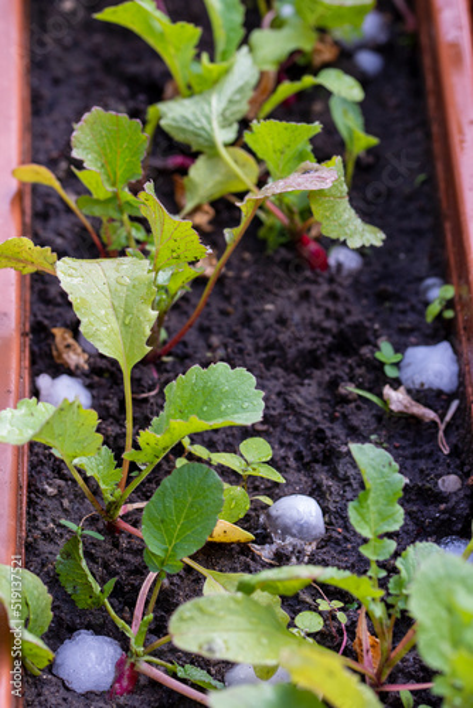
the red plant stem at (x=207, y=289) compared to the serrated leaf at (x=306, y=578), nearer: serrated leaf
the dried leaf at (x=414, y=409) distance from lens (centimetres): 51.5
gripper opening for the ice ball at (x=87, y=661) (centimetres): 2.7
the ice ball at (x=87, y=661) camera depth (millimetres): 428
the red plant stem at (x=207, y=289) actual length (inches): 3.2
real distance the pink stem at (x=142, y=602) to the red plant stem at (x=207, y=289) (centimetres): 15.5
